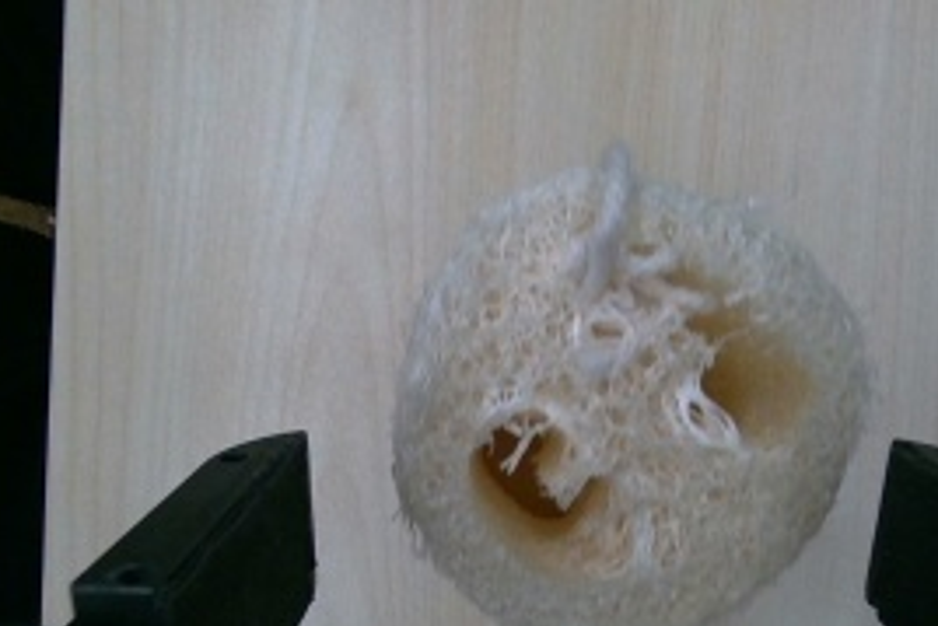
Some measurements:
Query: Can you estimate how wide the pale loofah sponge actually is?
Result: 0.058 m
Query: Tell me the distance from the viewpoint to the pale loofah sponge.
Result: 0.093 m
